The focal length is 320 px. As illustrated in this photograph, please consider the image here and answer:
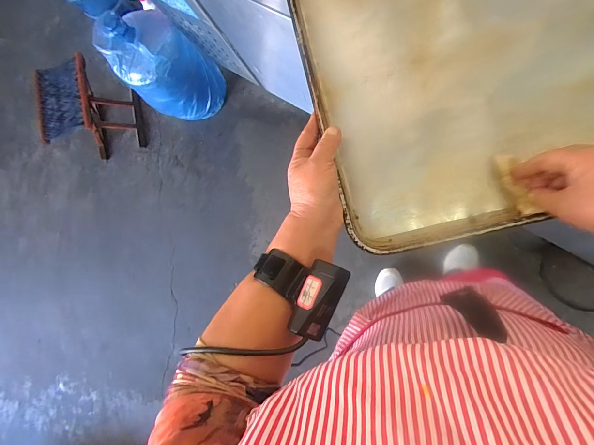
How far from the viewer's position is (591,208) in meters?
0.268

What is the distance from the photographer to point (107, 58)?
42.12 inches

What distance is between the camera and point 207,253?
1467mm

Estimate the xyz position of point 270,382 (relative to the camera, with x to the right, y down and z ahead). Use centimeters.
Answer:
(-2.5, 15.0, 29.5)

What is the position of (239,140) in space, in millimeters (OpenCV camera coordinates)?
(-255, -367, 1406)

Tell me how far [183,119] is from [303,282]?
1.326 meters

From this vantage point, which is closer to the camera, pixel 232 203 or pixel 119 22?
pixel 119 22

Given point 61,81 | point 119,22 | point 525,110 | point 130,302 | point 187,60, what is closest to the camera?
point 525,110

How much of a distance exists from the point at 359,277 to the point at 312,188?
99.2cm

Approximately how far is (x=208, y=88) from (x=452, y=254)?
1.158 metres

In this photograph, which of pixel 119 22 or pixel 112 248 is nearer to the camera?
pixel 119 22

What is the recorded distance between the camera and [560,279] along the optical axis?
1072mm

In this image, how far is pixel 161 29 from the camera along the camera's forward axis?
3.578ft

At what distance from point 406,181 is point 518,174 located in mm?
109

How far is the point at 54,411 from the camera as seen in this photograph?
1.563 metres

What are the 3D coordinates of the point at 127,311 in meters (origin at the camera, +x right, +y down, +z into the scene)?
(-0.839, 0.440, 1.562)

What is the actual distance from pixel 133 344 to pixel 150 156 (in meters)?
0.942

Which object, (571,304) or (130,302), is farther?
(130,302)

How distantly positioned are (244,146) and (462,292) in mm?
1245

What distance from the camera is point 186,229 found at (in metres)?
1.460

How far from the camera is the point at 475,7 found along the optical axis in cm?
36.7

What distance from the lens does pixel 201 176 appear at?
144.0 cm

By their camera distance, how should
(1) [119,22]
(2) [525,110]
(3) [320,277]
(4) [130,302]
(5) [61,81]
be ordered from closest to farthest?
1. (3) [320,277]
2. (2) [525,110]
3. (1) [119,22]
4. (5) [61,81]
5. (4) [130,302]
